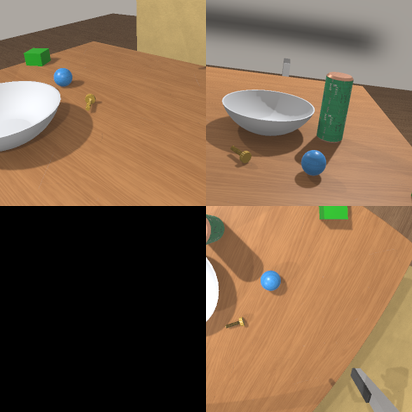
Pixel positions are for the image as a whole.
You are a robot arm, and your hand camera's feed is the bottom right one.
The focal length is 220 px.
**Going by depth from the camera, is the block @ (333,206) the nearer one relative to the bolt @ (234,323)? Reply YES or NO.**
YES

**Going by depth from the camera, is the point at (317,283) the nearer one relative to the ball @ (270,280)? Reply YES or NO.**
NO

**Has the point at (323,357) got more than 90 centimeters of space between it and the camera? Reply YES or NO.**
NO

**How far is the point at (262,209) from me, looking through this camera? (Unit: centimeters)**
around 39.4 centimeters

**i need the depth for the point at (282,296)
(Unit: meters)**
around 0.465 meters

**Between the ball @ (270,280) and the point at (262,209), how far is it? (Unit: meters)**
around 0.139 meters

